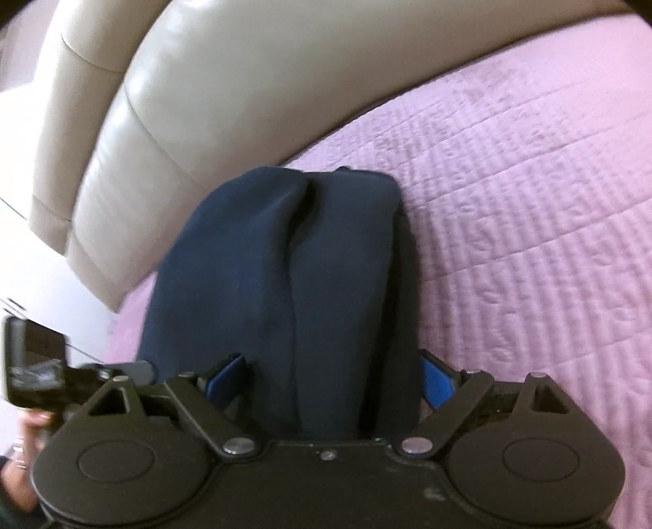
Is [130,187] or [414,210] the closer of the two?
[414,210]

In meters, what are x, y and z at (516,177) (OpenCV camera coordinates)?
(0.128, -0.073, 0.172)

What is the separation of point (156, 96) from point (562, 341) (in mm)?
604

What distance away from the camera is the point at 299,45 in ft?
0.980

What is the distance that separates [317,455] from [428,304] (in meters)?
0.140

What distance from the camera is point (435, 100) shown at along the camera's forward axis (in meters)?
0.279

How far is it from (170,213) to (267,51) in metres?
0.431

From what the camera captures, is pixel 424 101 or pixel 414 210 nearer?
pixel 414 210

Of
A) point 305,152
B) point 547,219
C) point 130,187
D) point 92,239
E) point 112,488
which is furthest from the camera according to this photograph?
point 92,239

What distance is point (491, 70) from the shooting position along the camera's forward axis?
0.786ft

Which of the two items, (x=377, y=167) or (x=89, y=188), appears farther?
(x=89, y=188)

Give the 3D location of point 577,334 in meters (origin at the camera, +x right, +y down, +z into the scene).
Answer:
(0.118, 0.025, 0.108)

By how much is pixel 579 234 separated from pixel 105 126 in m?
0.771

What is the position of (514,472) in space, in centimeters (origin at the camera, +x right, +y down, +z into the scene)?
(3.6, 3.7, 4.2)

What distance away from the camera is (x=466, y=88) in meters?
0.254

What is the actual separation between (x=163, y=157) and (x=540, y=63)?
61.0cm

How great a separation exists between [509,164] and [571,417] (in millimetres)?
188

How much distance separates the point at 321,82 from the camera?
1.111 feet

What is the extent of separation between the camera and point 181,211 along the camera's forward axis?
23.21 inches

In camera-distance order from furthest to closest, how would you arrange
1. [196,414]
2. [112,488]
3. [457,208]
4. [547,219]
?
[457,208] > [547,219] > [196,414] > [112,488]

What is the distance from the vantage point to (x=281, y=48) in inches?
11.96

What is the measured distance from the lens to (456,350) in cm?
15.2

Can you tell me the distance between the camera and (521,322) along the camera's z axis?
5.22 inches
